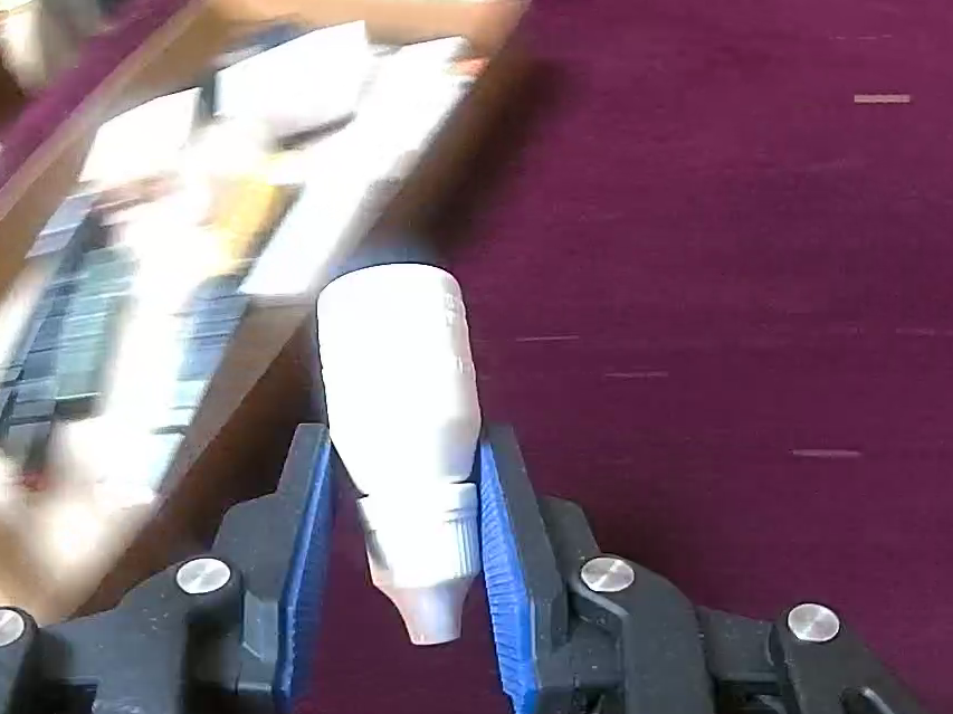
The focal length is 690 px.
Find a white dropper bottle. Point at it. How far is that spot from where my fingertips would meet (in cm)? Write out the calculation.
Where the fingertips would meet: pixel (407, 455), depth ≈ 12.9 cm
White dropper bottle: pixel (403, 394), depth ≈ 11.0 cm
Forward = object depth - fingertip depth = 11.0 - 12.9 = -1.9 cm
Right of the fingertips ≈ -0.1 cm
Down from the fingertips ≈ -1.6 cm
Straight-line distance = sqrt(forward^2 + right^2 + down^2) = sqrt((-1.9)^2 + (-0.1)^2 + (-1.6)^2) = 2.5 cm
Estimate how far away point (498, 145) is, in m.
0.270
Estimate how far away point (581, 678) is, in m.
0.065
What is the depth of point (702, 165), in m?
0.229
